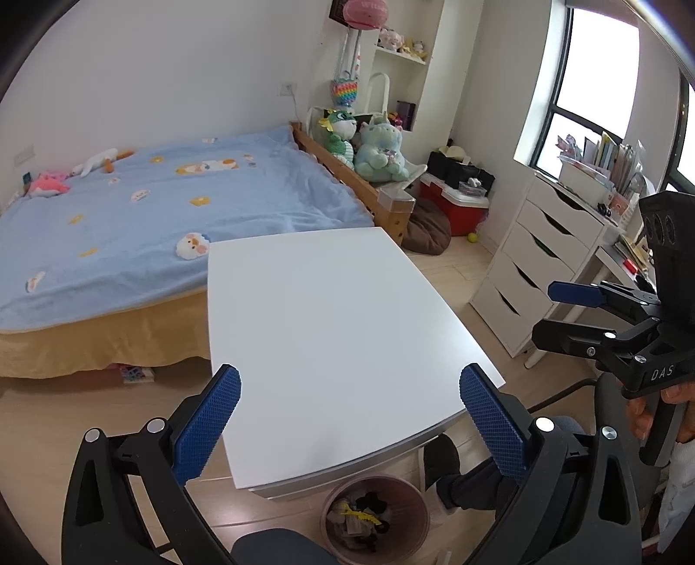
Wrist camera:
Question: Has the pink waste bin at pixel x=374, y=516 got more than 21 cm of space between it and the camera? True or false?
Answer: True

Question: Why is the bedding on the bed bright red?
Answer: It's actually light blue.

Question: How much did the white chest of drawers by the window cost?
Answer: Can't tell from the photo.

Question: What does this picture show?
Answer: It shows a bedroom with a white table in front of a bed, soft toys in the corner, a white chest of drawers by a window, and black gripper jaws with blue pads in the foreground.

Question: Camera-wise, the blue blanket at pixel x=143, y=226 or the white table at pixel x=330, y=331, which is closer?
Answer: white table

